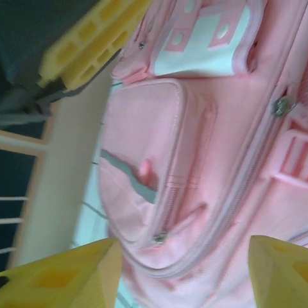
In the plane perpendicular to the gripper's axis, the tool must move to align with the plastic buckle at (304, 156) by eight centimetres to the right and zero centimetres up.
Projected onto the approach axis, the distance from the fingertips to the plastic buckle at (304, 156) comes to seven centimetres.
